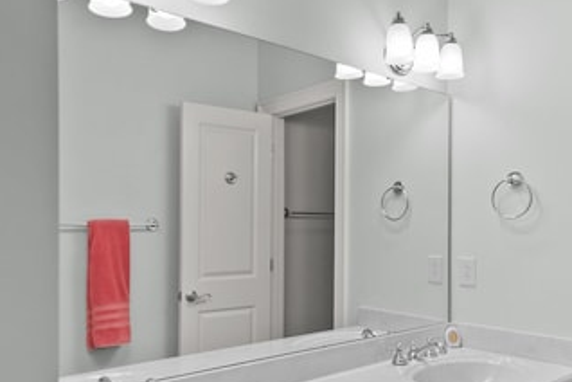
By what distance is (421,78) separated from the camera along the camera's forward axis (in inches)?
91.4

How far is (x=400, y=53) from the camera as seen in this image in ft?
6.93

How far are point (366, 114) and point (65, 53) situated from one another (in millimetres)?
1122

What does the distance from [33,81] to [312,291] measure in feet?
4.47

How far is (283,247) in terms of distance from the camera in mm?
1795

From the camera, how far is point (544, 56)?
2116 mm

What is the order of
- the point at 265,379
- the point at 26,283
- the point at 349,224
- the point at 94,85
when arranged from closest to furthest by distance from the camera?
the point at 26,283
the point at 94,85
the point at 265,379
the point at 349,224

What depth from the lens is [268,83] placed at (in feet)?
5.76

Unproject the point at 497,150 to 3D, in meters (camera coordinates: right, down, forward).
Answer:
(0.84, -0.16, 2.25)

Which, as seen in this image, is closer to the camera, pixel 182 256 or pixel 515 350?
pixel 182 256

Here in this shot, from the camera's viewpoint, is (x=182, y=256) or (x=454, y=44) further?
(x=454, y=44)

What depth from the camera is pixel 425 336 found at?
2244mm

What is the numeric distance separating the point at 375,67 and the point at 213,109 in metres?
0.77

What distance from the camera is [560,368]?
6.41 ft

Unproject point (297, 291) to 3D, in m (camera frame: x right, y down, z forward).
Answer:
(0.04, 0.33, 1.84)

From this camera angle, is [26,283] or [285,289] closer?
[26,283]

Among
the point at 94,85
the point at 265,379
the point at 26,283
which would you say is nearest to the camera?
the point at 26,283

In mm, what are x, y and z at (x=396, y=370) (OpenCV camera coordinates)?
(392, 633, 1963)

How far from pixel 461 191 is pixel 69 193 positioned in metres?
1.60

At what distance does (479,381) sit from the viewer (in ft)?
6.75

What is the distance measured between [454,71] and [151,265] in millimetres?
1439

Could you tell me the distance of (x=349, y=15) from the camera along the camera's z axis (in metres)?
2.05

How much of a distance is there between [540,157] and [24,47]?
75.5 inches
